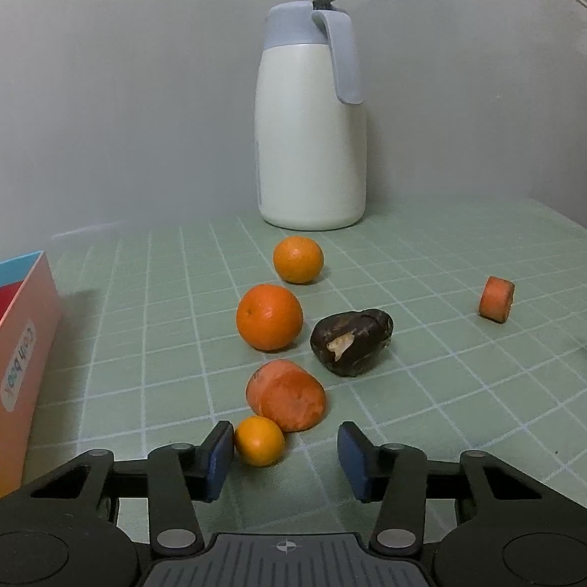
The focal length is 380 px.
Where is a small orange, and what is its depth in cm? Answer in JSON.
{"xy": [259, 441], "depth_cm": 15.0}
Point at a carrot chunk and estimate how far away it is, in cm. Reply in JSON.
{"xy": [285, 395], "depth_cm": 16.6}
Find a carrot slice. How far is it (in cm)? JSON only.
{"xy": [495, 298], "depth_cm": 22.9}
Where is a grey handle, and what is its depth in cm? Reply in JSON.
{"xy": [344, 60], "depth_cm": 26.0}
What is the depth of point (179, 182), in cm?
44.0
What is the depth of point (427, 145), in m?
0.491
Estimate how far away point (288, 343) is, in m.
0.223
